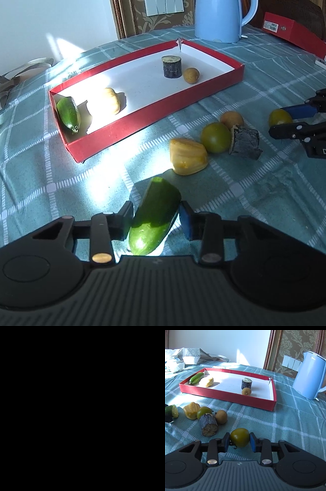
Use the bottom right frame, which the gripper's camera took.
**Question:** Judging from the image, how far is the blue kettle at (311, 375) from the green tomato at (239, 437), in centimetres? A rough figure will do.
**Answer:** 44 centimetres.

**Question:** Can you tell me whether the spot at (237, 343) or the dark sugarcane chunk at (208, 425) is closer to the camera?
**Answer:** The dark sugarcane chunk at (208, 425).

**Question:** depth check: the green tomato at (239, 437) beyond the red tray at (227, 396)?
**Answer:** No.

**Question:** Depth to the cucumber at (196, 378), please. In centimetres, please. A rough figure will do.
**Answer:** 30 centimetres.

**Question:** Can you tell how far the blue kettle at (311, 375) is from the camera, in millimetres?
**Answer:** 337 millimetres.

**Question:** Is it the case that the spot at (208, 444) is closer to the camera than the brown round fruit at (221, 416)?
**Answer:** Yes.

